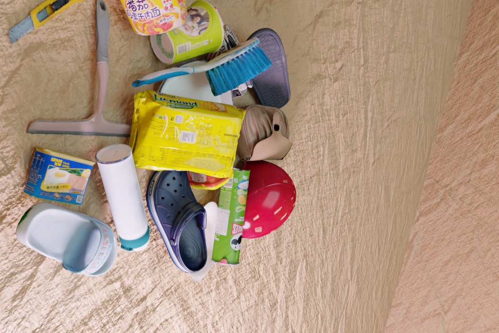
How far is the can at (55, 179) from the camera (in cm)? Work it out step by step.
Opposite edges: (29, 168), (87, 184)
Physical size across the line of sight ≈ 10.5 cm
Size in pixels = √((87 − 29)² + (184 − 168)²) = 60 px
Focal length ≈ 420 px
Distance = focal length × physical size / size in pixels = 420 × 10.5 / 60 = 73.5 cm
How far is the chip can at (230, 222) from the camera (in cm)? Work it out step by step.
Opposite edges: (236, 169), (224, 264)
Physical size across the line of sight ≈ 23.4 cm
Size in pixels = √((236 − 224)² + (264 − 169)²) = 96 px
Distance = focal length × physical size / size in pixels = 420 × 23.4 / 96 = 102.4 cm
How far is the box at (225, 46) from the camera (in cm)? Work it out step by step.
Opposite edges: (224, 24), (237, 96)
Physical size across the line of sight ≈ 17.0 cm
Size in pixels = √((237 − 224)² + (96 − 24)²) = 73 px
Distance = focal length × physical size / size in pixels = 420 × 17.0 / 73 = 97.8 cm
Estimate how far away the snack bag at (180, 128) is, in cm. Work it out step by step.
Opposite edges: (131, 126), (237, 146)
Physical size across the line of sight ≈ 22.0 cm
Size in pixels = √((237 − 131)² + (146 − 126)²) = 108 px
Distance = focal length × physical size / size in pixels = 420 × 22.0 / 108 = 85.6 cm
